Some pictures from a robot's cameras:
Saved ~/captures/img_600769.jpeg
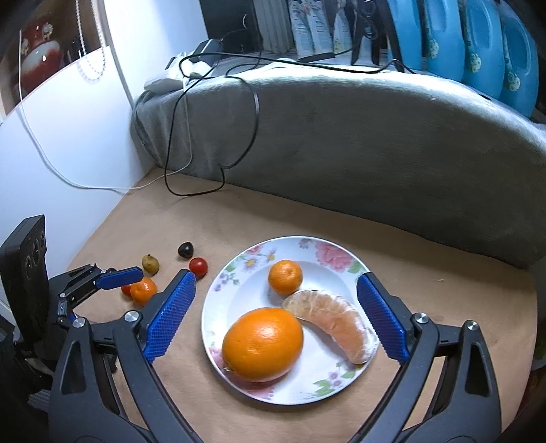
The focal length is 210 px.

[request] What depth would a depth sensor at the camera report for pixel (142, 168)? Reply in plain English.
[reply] 463 mm.
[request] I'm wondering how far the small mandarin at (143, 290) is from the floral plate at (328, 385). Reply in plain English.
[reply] Approximately 240 mm.
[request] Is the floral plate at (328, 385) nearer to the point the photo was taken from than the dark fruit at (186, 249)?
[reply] Yes.
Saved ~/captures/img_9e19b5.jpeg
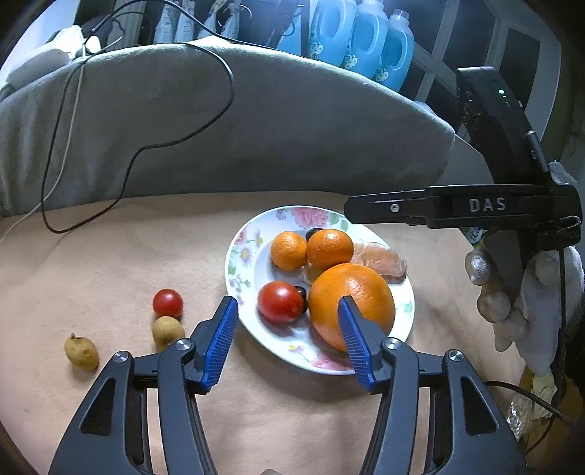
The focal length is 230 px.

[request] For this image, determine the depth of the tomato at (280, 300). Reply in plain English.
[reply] I'd estimate 151 mm.
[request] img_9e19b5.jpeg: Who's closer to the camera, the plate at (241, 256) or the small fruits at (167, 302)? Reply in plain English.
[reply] Closer: the small fruits
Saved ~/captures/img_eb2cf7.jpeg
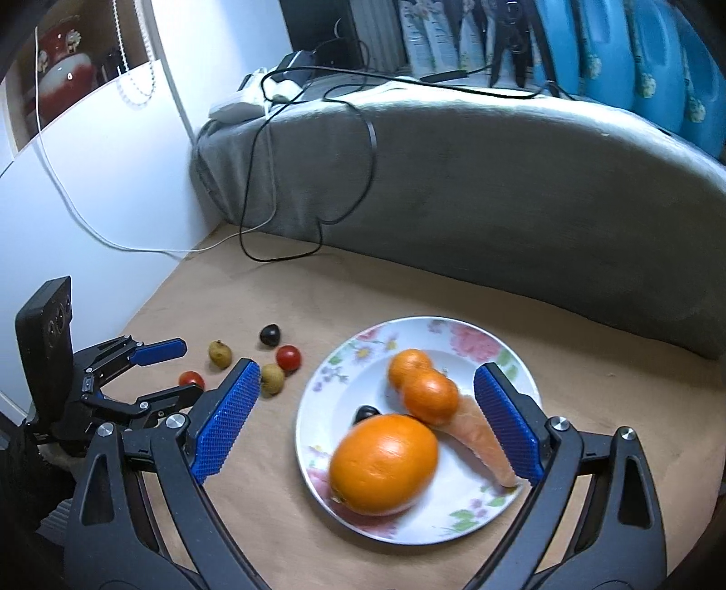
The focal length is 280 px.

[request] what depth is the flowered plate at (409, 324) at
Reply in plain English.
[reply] Approximately 232 mm.
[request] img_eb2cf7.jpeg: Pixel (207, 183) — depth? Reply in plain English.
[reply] Roughly 416 mm.
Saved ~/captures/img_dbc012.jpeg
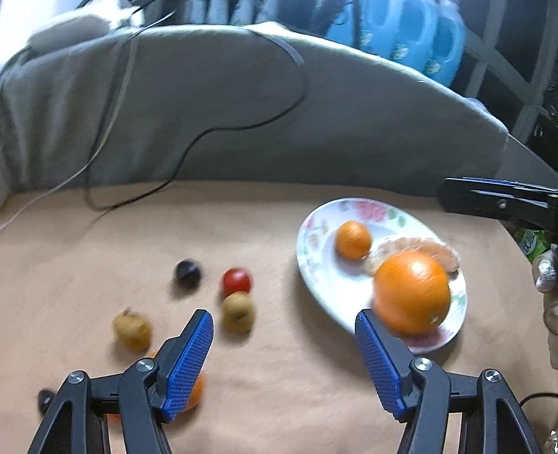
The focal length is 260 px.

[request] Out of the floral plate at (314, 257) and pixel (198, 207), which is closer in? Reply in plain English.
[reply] The floral plate at (314, 257) is in front.
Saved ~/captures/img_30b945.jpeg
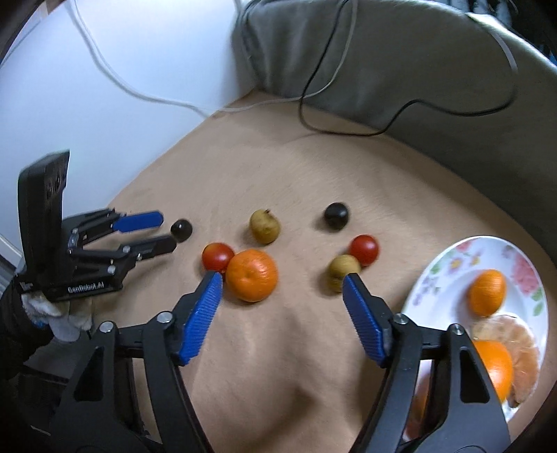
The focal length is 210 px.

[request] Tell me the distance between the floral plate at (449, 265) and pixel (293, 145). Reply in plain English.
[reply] Roughly 221 mm.
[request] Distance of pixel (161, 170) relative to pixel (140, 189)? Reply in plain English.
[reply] Roughly 46 mm.
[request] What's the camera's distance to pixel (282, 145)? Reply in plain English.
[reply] 268 mm from the camera.
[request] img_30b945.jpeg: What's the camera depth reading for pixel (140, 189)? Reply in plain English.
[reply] Its depth is about 286 mm.
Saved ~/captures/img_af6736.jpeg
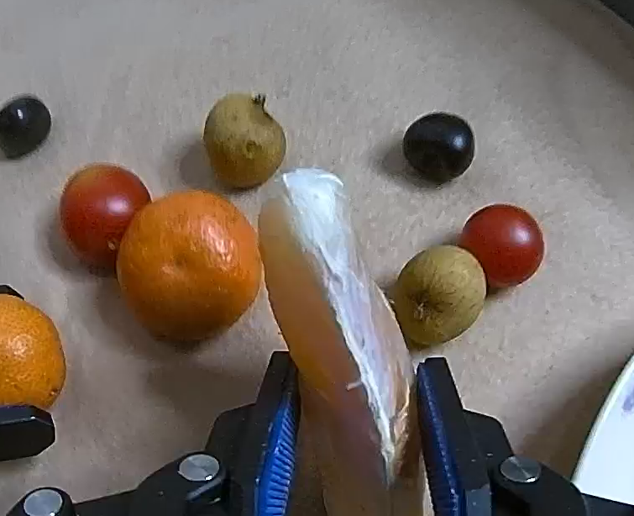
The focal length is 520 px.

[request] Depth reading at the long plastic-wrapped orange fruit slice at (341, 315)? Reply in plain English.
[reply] About 90 mm from the camera.
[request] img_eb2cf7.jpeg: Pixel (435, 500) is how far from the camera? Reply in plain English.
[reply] The depth is 144 mm.
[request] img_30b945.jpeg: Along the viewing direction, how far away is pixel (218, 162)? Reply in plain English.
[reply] That's 275 mm.
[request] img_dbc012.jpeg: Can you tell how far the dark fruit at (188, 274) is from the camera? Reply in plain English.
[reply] Maybe 190 mm.
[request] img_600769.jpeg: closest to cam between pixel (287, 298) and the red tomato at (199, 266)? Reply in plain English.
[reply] The closer one is pixel (287, 298).
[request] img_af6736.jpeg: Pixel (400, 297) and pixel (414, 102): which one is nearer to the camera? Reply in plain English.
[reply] That's pixel (400, 297).
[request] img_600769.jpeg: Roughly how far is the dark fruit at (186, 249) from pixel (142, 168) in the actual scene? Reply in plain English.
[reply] About 339 mm.
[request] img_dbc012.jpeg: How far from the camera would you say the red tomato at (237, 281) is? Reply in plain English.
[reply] About 189 mm.
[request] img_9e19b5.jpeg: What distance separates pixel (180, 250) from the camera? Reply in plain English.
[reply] About 204 mm from the camera.
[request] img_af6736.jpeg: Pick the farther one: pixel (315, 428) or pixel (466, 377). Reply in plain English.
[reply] Pixel (466, 377) is more distant.
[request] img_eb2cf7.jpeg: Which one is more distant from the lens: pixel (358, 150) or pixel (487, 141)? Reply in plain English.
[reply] Pixel (358, 150) is the more distant one.
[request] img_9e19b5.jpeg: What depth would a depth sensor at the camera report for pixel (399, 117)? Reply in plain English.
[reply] 270 mm, roughly.
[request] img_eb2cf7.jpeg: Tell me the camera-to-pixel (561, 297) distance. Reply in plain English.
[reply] Approximately 227 mm.
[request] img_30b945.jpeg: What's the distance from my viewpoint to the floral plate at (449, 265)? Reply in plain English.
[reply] Its depth is about 120 mm.
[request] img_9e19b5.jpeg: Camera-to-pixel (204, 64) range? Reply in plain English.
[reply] Depth: 161 mm.
